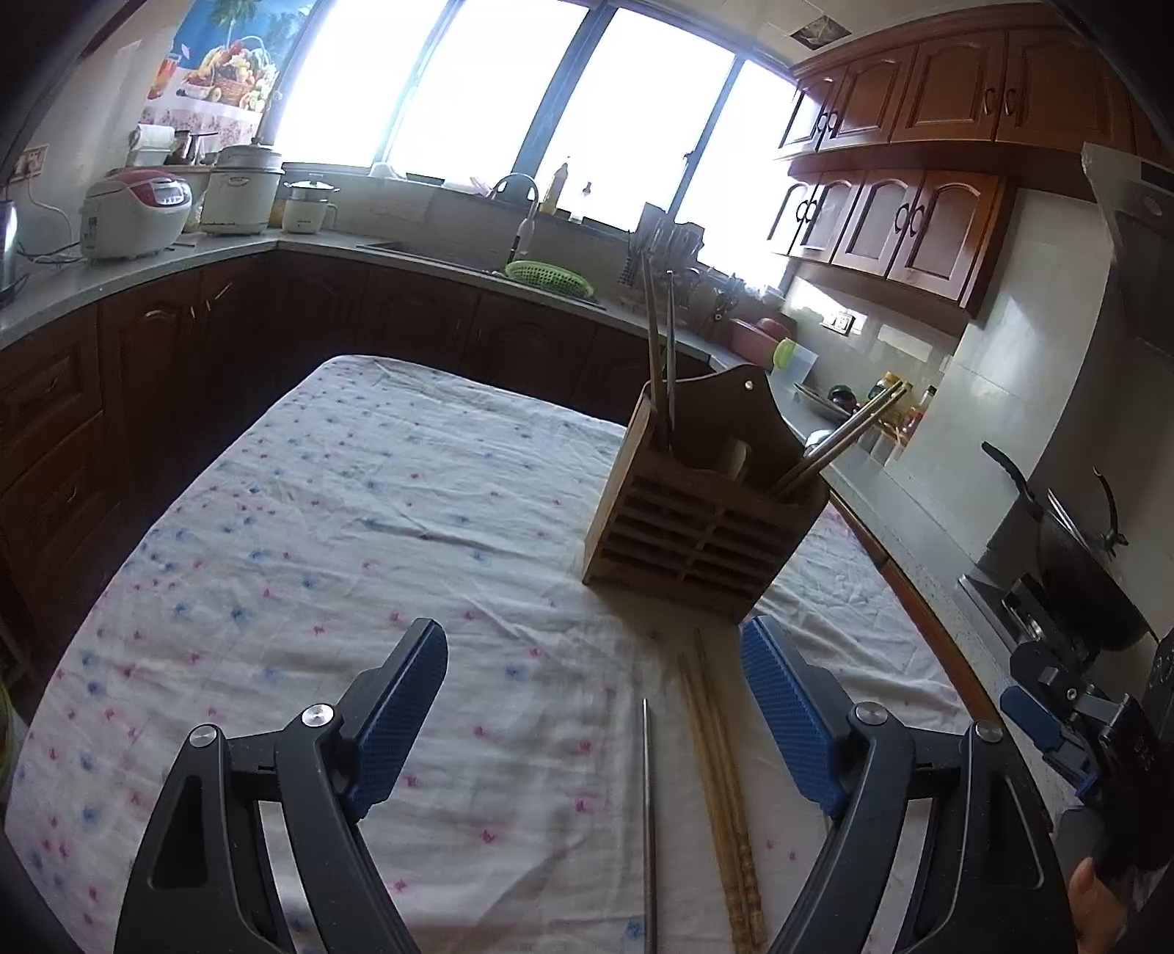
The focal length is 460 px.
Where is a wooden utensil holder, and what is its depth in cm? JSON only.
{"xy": [679, 531], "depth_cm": 33.7}
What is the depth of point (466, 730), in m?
0.220
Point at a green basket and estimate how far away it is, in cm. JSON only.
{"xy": [556, 279], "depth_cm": 136.2}
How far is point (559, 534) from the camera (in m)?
0.404
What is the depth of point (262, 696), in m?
0.180
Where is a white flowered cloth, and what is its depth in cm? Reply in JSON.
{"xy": [389, 494], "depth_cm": 35.9}
